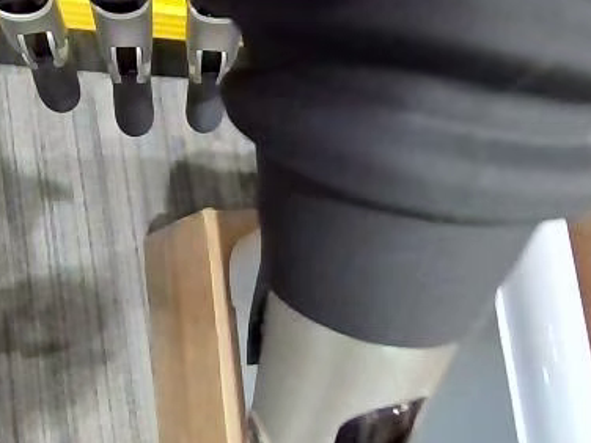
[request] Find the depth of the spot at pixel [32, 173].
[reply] 0.537 m
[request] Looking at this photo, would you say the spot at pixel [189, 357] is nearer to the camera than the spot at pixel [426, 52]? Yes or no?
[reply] No
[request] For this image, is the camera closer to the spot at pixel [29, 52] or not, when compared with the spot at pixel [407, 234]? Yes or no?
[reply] No
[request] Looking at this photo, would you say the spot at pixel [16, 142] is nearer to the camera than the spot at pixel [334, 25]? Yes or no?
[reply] No
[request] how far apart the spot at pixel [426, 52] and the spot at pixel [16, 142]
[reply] 0.597 m
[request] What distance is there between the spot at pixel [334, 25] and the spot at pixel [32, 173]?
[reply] 0.581 m
